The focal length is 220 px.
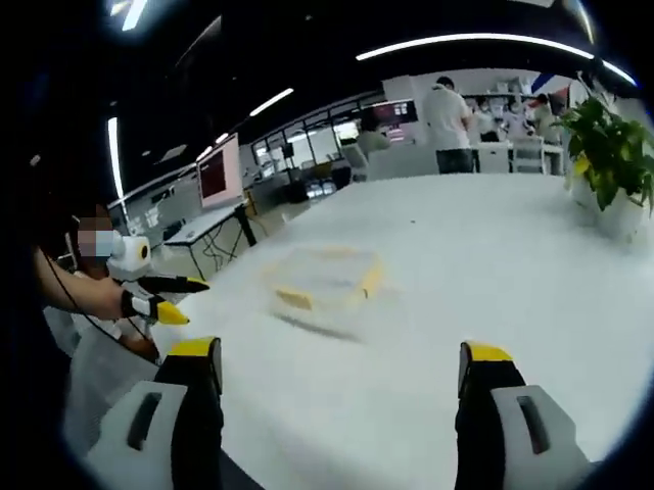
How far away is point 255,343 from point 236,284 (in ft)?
0.779

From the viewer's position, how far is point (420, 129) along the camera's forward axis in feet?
8.353

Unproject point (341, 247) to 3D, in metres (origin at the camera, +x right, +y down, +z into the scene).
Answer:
(0.016, -0.002, 0.522)

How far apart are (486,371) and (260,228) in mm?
4194

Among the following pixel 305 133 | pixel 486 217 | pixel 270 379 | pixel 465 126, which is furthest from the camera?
pixel 305 133

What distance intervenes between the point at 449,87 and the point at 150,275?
3178 mm

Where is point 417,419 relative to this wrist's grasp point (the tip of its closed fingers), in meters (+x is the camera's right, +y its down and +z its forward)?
(0.067, 0.107, 0.019)

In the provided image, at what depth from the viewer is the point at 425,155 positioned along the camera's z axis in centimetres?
125.4

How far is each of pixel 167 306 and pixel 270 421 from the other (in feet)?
0.642

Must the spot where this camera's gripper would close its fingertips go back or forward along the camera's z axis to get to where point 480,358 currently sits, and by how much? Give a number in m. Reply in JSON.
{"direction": "back", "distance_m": 0.052}

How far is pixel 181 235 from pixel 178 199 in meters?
4.882

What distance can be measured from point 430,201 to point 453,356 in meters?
0.558

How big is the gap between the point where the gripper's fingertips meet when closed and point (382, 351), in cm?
13.7

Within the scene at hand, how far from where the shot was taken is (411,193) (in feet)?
2.555

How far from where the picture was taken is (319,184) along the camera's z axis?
513.3 centimetres

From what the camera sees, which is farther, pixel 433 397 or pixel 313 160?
pixel 313 160

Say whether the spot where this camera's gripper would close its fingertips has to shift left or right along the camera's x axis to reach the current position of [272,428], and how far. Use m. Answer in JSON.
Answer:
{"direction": "left", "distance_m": 0.080}

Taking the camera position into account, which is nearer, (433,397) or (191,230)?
(433,397)

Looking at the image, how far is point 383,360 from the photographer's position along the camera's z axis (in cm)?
22.4

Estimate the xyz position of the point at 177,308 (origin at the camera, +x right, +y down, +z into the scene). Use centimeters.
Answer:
(-21.4, 8.2, 22.8)

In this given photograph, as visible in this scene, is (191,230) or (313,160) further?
(313,160)

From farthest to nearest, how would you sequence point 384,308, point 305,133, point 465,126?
point 305,133 → point 465,126 → point 384,308

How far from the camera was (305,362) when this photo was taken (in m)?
0.249

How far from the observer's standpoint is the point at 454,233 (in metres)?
0.431

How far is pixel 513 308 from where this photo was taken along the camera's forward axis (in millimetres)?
211

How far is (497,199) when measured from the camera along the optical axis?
528 mm

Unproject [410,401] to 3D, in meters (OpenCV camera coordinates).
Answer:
(0.075, 0.153, 0.167)
